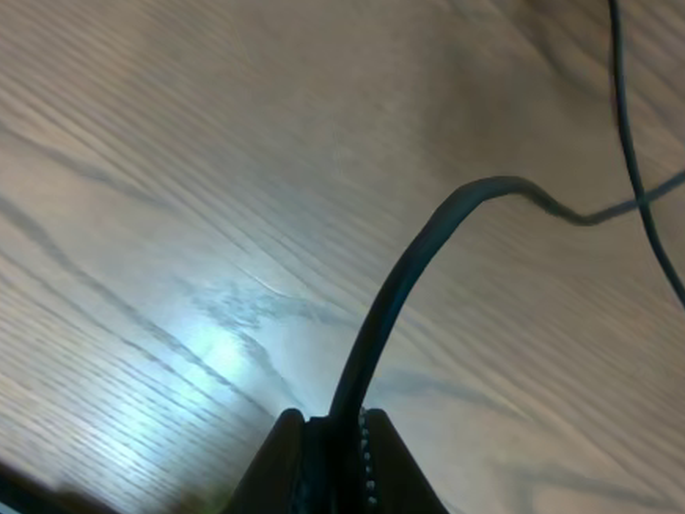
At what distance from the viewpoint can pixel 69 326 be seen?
312 millimetres

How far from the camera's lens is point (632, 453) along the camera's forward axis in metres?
0.315

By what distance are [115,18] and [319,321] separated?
0.703 feet

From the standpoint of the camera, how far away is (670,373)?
31.0 centimetres

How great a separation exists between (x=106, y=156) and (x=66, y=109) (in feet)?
0.118

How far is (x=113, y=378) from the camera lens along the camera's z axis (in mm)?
315

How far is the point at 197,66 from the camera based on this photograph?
29.6 cm

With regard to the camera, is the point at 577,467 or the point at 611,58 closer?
the point at 611,58

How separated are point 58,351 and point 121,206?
0.100 m

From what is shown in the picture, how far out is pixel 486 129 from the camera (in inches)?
11.72

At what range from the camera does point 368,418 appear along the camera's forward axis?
8.7 cm

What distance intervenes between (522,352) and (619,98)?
15.9 cm

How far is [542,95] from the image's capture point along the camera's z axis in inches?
11.63

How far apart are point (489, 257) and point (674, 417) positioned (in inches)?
6.02

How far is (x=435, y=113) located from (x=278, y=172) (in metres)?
0.098

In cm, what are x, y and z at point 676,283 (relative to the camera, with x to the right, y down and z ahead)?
(19.9, 1.6, 30.5)

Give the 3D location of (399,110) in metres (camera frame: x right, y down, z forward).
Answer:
(0.033, -0.085, 0.297)

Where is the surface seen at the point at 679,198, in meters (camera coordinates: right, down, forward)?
(0.198, -0.034, 0.300)

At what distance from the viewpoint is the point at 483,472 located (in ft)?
1.042
